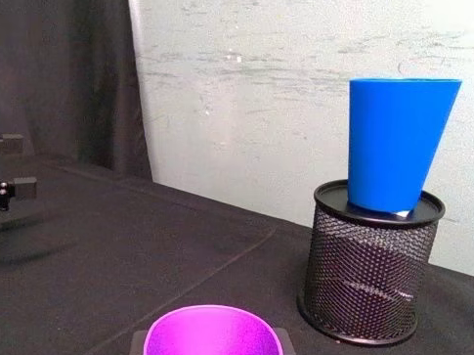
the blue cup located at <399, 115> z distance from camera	22.4 centimetres.
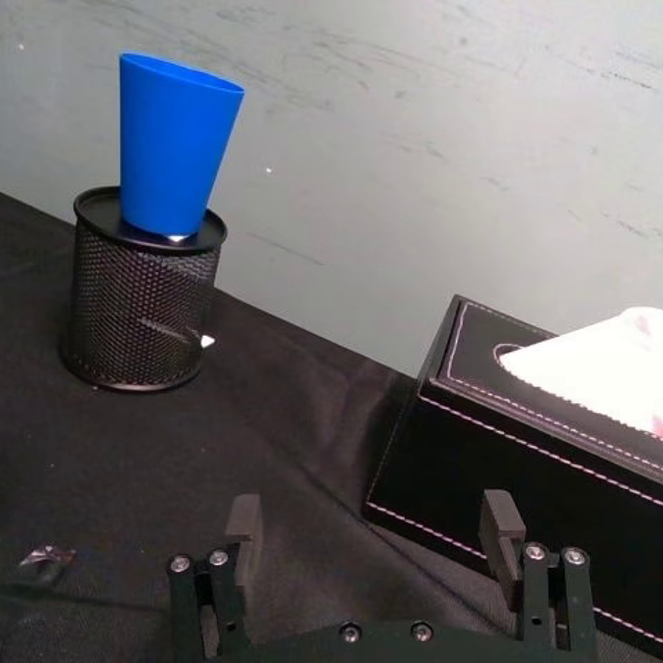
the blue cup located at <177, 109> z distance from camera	25.9 centimetres.
